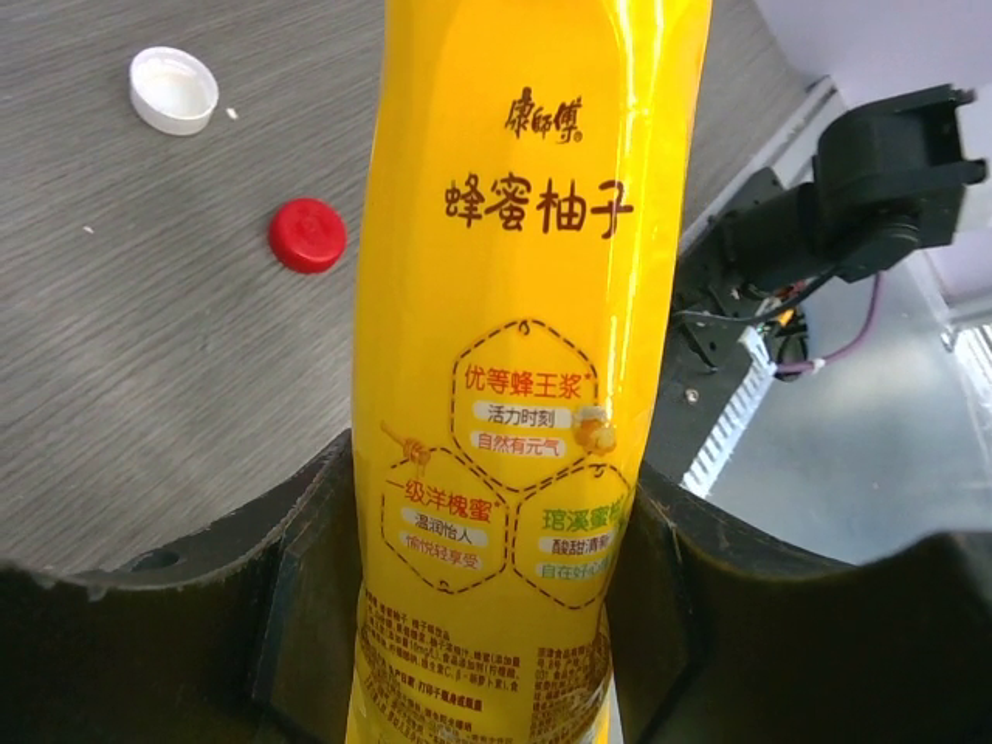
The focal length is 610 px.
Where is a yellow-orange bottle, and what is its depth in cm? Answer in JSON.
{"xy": [529, 177], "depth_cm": 7.8}
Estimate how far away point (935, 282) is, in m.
0.646
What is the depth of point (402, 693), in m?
0.104
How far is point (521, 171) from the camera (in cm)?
7.8
